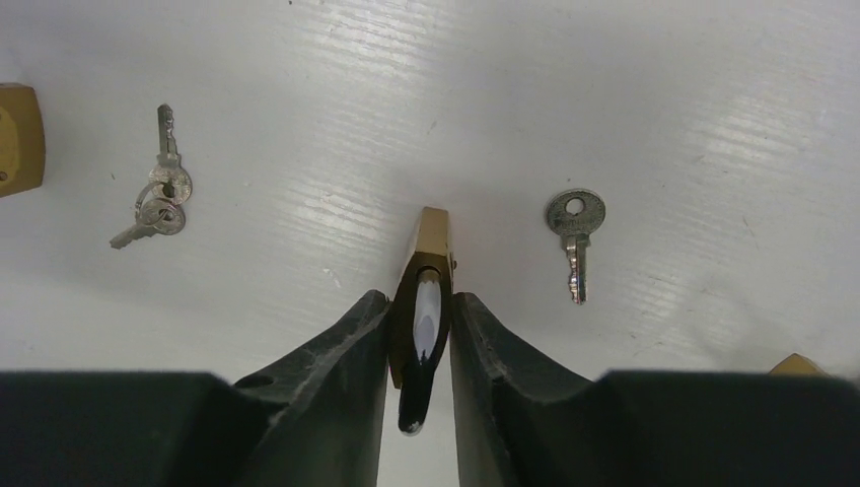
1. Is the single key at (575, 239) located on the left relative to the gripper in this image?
nope
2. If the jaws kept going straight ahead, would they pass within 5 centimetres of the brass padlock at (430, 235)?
yep
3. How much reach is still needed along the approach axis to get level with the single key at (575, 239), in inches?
0.7 inches
